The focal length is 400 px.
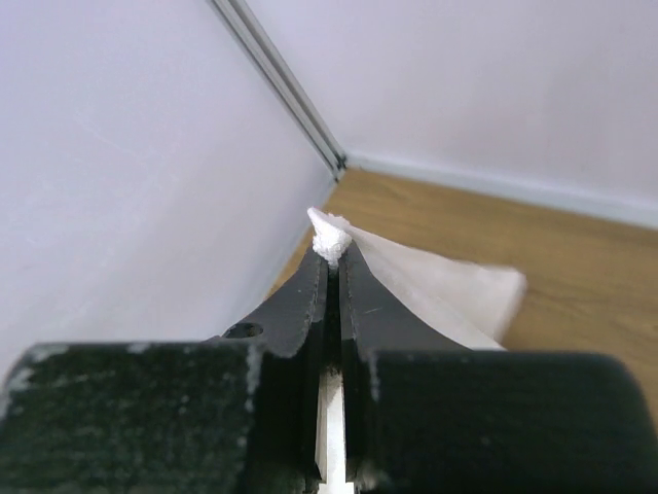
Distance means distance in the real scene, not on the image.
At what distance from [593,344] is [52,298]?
619 mm

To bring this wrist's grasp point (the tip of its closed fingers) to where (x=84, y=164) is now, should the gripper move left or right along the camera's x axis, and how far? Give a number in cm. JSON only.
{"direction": "left", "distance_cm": 29.7}

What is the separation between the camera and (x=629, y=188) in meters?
0.42

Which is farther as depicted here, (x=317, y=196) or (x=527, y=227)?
(x=317, y=196)

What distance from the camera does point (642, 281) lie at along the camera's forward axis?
43.6 cm

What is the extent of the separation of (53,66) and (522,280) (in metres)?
0.59

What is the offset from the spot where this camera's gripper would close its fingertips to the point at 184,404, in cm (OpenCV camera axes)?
(-1.1, -0.4, -12.0)

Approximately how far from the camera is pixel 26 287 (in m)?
0.43

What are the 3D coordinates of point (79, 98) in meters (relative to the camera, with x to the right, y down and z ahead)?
(-0.293, -0.148, 0.431)

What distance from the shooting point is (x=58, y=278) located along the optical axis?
0.45 m

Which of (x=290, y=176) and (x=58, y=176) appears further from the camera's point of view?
(x=290, y=176)

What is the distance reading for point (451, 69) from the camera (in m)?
0.41

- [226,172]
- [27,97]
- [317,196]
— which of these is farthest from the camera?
[317,196]

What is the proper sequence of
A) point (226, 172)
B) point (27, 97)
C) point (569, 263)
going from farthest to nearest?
1. point (226, 172)
2. point (569, 263)
3. point (27, 97)

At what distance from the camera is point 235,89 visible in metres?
0.57

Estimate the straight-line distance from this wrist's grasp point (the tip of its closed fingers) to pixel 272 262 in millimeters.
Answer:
550

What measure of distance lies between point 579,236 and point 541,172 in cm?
10.0

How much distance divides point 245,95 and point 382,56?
0.23 m

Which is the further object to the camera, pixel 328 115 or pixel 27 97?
pixel 328 115

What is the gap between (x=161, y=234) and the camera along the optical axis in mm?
534

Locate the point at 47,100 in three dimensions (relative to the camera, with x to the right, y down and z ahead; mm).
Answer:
(-314, -139, 410)

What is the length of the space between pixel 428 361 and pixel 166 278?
0.58m

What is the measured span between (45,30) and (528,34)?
46.9 centimetres

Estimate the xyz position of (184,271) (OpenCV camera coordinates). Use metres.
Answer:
(-0.229, 0.056, 0.570)

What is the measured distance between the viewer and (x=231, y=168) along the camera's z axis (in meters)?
0.59

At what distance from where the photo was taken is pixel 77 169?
0.44m

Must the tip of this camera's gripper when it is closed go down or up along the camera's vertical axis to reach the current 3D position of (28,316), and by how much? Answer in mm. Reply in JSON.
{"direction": "down", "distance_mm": 81}
